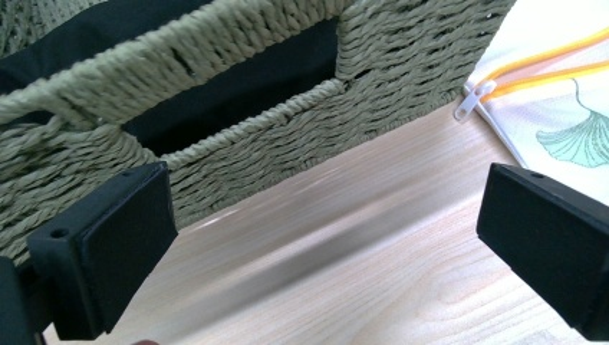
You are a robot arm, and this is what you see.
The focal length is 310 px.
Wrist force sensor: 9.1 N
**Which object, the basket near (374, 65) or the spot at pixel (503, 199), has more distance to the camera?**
the basket near (374, 65)

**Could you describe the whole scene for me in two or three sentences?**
A woven, rope-like basket with a handle opening and something black inside sits on a pale wood-grain surface. At the upper right is a white item with a yellow-orange zip and a green leaf design. Two dark gripper fingers stand open at the left and right edges of the view.

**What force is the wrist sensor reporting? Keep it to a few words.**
9.1 N

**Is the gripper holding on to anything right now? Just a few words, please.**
No, it's empty

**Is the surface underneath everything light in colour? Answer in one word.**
Yes

